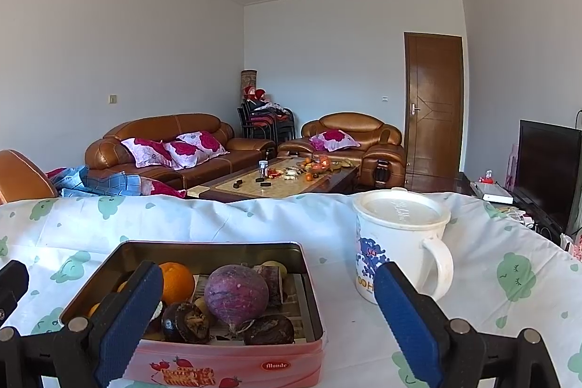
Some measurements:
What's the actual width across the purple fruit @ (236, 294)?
roughly 5.0 cm
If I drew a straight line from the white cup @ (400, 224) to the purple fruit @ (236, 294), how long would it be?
roughly 14.3 cm
